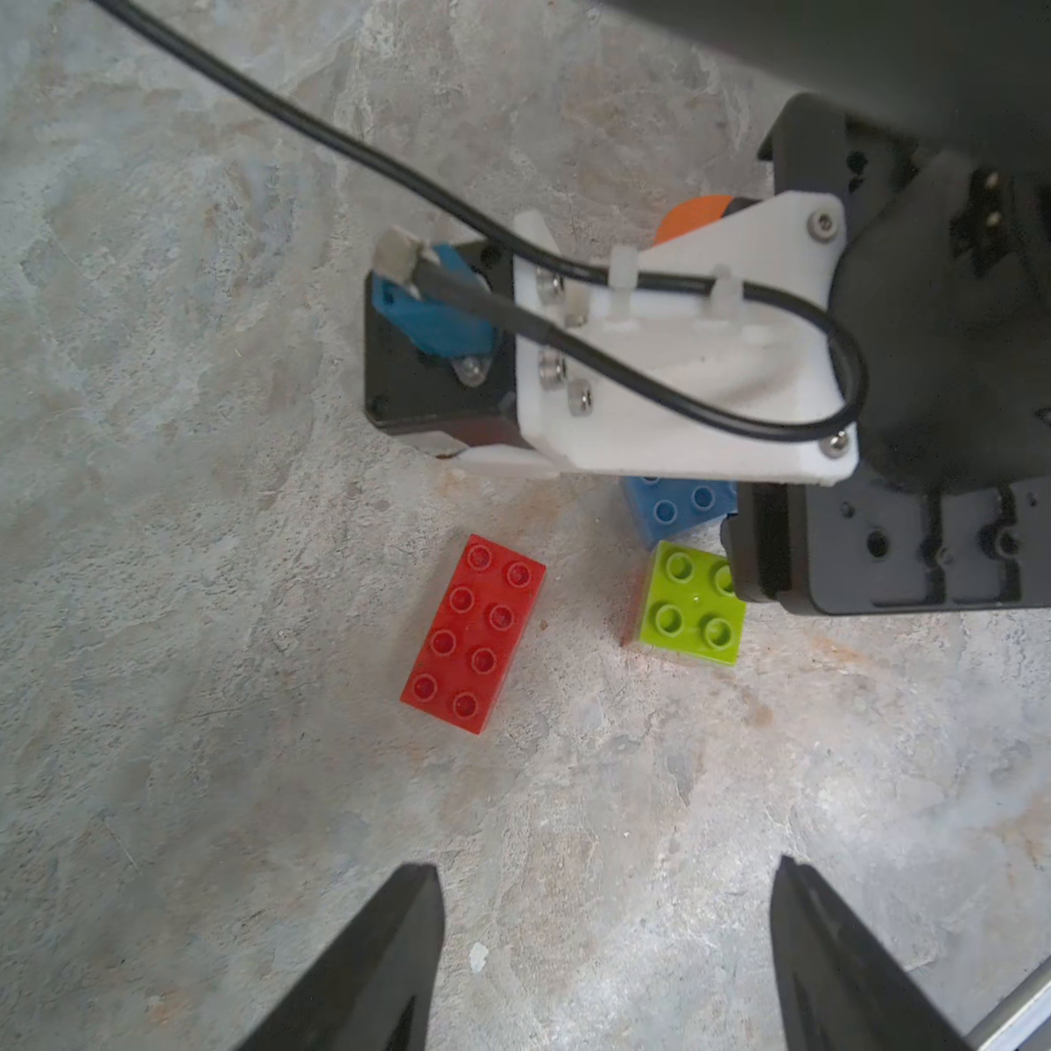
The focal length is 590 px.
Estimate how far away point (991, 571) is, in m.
0.123
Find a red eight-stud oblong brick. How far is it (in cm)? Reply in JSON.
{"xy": [454, 680], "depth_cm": 21.1}
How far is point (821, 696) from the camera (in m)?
0.238
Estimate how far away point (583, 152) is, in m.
0.269
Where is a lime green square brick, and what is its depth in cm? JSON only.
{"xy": [694, 610], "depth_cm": 20.2}
